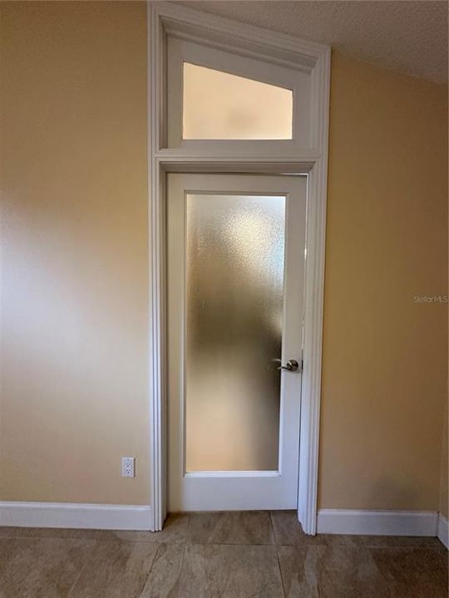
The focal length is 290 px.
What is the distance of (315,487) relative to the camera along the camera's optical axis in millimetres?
1618

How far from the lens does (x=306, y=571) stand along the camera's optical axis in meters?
1.40

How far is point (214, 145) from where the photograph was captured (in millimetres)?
1539

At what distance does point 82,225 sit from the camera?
1.55 m

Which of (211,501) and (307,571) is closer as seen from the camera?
(307,571)

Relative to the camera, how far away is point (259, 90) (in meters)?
1.59

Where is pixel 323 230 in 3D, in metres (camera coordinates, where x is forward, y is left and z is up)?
(1.53, -0.53, 0.37)

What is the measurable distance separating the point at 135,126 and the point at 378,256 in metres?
1.47

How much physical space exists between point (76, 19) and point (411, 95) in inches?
70.2

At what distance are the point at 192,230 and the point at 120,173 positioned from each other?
0.48 meters

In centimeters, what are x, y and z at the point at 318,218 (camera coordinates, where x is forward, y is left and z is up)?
(153, -50, 43)

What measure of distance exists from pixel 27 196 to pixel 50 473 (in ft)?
5.11

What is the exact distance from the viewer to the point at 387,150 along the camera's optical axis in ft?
4.96

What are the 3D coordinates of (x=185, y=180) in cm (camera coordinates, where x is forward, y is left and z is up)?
(162, 22, 67)

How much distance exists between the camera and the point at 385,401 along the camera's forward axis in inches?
63.5

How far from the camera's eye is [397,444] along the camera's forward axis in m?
1.62

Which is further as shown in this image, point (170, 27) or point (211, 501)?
point (211, 501)

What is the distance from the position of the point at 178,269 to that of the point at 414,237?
4.29 ft

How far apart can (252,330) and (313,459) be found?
0.80 m

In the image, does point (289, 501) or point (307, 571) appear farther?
point (289, 501)

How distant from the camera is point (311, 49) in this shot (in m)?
1.46
